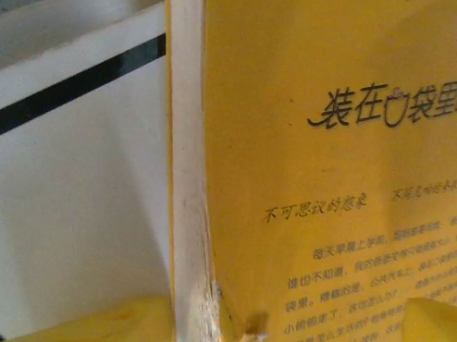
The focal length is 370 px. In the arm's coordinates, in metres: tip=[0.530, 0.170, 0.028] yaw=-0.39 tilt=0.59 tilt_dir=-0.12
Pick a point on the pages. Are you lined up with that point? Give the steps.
Pages: pixel (194, 235)
Where the gripper would land: (284, 313)
Error right in the picture ≈ -0.020 m
Error up in the picture ≈ 0.025 m
Picture right, in the arm's axes = (cos(yaw), sin(yaw)) = (cos(-0.39), sin(-0.39)) = (0.925, -0.380)
Picture up, in the arm's axes = (-sin(yaw), cos(yaw)) = (0.380, 0.925)
Move = error right * picture right + error up * picture up = -0.020 * (0.925, -0.380) + 0.025 * (0.380, 0.925) = (-0.009, 0.031) m
New position = tip + move = (0.530, 0.170) + (-0.009, 0.031) = (0.521, 0.201) m
Distance to move = sqrt((-0.009)^2 + 0.031^2) = 0.032 m
Lined up (within 0.02 m)? 0.032 >= 0.02, so no
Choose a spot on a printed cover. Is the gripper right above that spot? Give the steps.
Printed cover: pixel (374, 142)
Where the gripper would land: (284, 313)
Error right in the picture ≈ 0.026 m
Error up in the picture ≈ 0.042 m
Picture right, in the arm's axes = (cos(yaw), sin(yaw)) = (cos(-0.39), sin(-0.39)) = (0.925, -0.380)
Picture up, in the arm's axes = (-sin(yaw), cos(yaw)) = (0.380, 0.925)
Move = error right * picture right + error up * picture up = 0.026 * (0.925, -0.380) + 0.042 * (0.380, 0.925) = (0.040, 0.029) m
New position = tip + move = (0.530, 0.170) + (0.040, 0.029) = (0.570, 0.199) m
Distance to move = sqrt(0.040^2 + 0.029^2) = 0.049 m
Lined up (within 0.02 m)? 0.049 >= 0.02, so no
